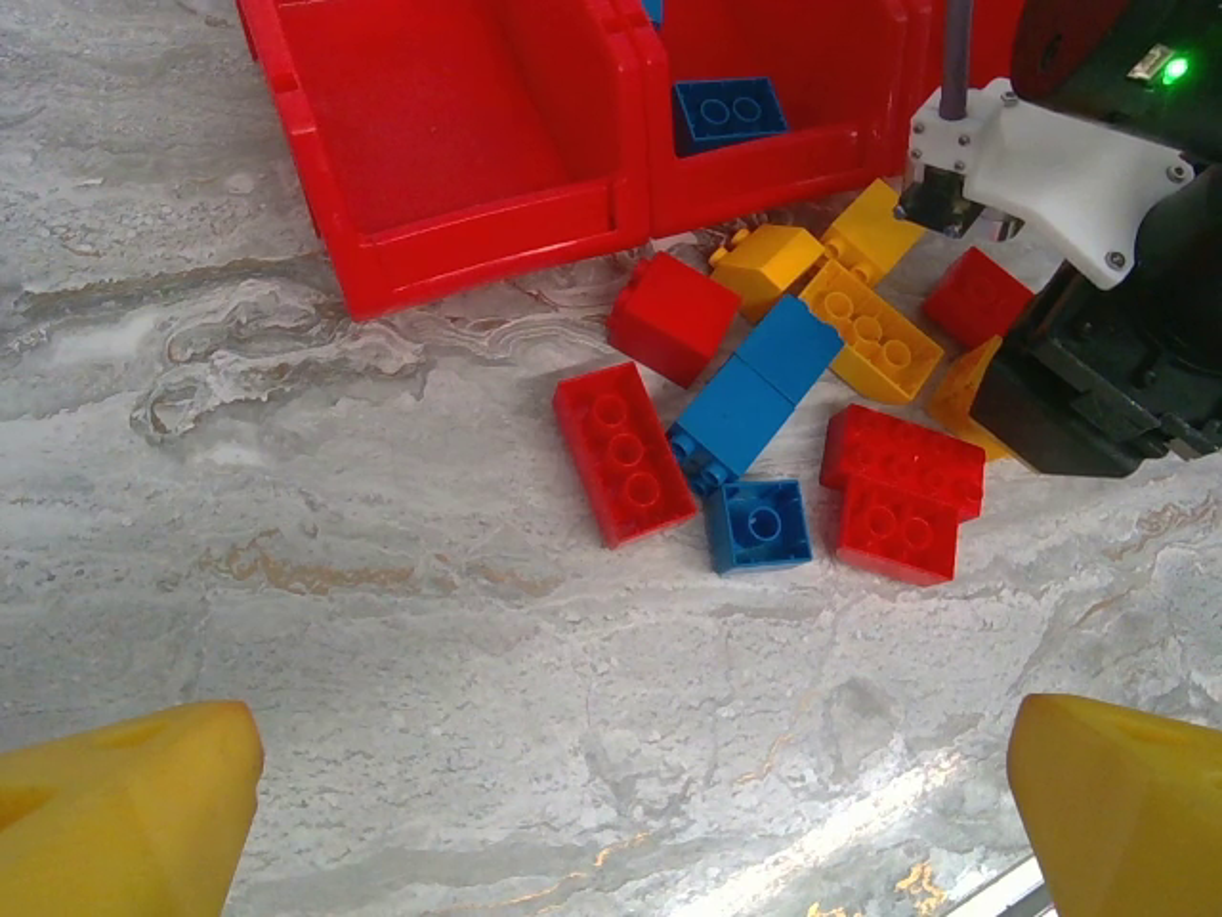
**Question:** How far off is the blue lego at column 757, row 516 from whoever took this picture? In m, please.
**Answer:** Roughly 0.285 meters from the viewpoint.

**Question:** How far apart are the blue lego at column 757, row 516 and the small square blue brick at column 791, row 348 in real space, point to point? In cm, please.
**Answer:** That's roughly 6.8 centimeters.

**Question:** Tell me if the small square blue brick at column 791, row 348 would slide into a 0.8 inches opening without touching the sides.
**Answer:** no

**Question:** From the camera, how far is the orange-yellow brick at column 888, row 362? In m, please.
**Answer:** That's 0.313 meters.

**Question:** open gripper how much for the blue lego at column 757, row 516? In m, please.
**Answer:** Something like 0.037 meters.

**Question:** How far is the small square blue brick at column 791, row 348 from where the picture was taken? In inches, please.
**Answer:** I'd estimate 11.6 inches.

